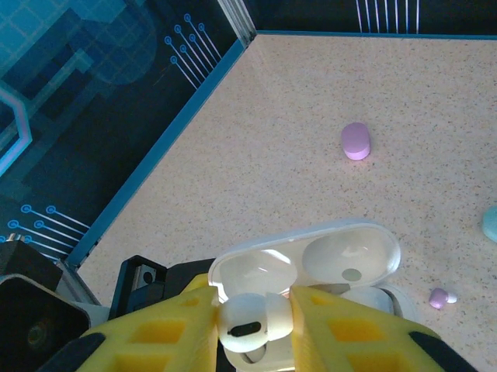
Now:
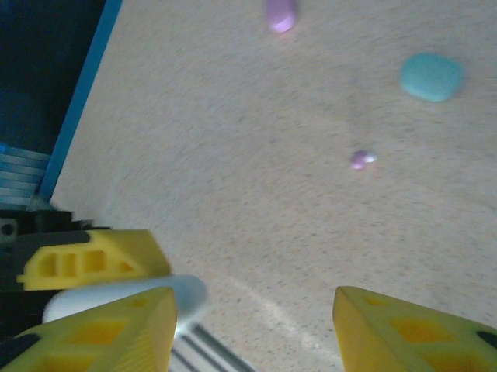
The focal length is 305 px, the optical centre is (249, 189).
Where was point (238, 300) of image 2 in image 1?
out of view
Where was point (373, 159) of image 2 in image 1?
[454, 300]
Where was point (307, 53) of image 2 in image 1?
[379, 182]
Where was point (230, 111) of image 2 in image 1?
[295, 220]
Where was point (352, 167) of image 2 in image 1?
[430, 304]
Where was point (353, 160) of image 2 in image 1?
[431, 296]
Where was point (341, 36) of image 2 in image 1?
[415, 173]
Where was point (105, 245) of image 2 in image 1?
moved
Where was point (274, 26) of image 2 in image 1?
[350, 154]
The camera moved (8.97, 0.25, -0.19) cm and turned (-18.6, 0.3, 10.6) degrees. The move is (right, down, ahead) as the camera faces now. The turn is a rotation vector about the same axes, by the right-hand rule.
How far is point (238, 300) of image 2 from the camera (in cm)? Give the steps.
Match in image 1: out of view, so can't triangulate
Depth ≈ 40.9 cm
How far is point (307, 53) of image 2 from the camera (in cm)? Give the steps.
Match in image 1: (379, 182)
Lens distortion: small
With the camera's turn undone = (379, 182) rotated by (18.6, -0.3, -10.6) degrees = (374, 53)
Parallax in x = 374 - 307 = 67 px
Pixels from centre = 374 - 249 = 125 px
Depth = (focal length · move right - pixels from centre · move ahead) / parallax = (305 · 8.97 - 125 · (-0.19)) / 67 = (2735.85 - (-23.75)) / 67 = 2759.6 / 67 = 41.2 cm
